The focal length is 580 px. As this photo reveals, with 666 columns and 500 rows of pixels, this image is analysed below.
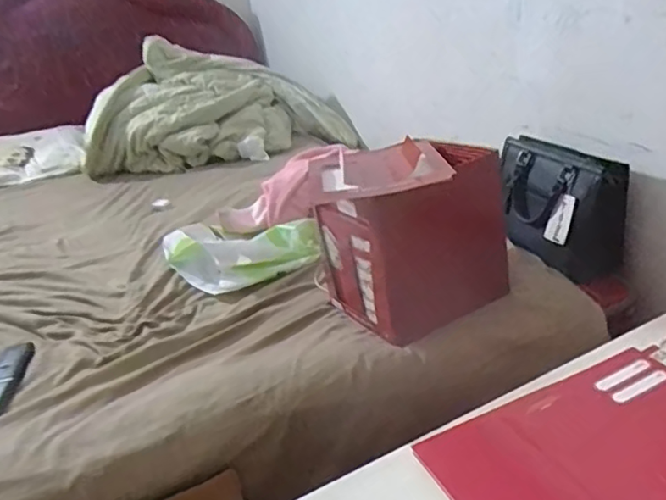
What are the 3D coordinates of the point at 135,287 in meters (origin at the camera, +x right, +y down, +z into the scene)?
(-0.386, 0.074, 1.139)

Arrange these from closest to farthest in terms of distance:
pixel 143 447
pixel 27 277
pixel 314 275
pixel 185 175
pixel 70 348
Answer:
pixel 143 447 < pixel 70 348 < pixel 314 275 < pixel 27 277 < pixel 185 175

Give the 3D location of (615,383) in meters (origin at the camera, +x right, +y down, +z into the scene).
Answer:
(0.270, 0.128, 0.556)

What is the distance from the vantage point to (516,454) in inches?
19.95

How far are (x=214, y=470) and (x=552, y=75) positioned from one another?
3.003 ft

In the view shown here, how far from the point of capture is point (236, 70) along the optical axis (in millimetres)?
1955

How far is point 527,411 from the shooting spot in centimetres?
53.7

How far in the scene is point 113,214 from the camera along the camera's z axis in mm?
1593

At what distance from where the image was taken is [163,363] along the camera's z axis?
88.9 centimetres

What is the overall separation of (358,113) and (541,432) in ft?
4.785

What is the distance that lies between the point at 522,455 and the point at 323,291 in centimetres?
58.6

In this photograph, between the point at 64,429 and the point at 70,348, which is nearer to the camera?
the point at 64,429

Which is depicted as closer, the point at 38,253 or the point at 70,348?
the point at 70,348

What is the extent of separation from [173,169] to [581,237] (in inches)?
48.60

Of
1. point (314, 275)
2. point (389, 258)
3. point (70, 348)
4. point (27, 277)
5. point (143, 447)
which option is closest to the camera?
point (143, 447)

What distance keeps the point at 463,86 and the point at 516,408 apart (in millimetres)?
1014

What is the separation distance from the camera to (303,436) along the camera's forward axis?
2.538ft

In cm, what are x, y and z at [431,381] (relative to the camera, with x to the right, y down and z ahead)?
(13.8, 18.4, 81.3)

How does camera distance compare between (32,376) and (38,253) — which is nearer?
(32,376)

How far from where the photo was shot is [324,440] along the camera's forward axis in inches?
30.74

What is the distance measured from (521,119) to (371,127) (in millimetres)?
681

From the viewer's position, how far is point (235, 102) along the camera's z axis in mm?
1788

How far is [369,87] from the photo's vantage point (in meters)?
1.765
